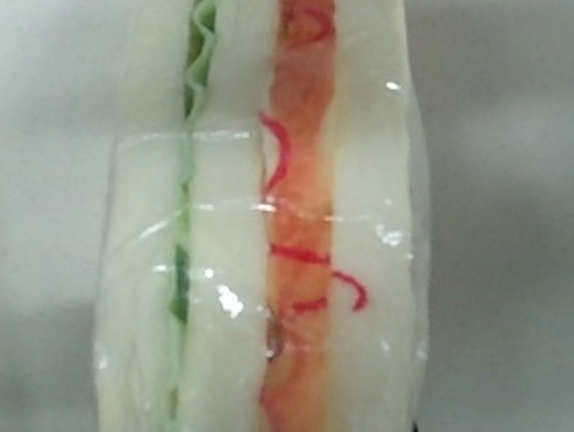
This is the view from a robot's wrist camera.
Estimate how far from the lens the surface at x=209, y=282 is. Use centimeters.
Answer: 10 centimeters
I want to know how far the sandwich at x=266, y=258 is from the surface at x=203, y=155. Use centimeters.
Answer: 2 centimeters
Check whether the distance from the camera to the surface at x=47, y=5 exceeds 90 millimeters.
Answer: Yep
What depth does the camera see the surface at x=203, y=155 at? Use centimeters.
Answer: 11 centimeters
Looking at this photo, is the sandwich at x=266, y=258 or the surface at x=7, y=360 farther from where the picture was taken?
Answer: The surface at x=7, y=360
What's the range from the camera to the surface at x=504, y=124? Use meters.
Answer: 0.19 meters
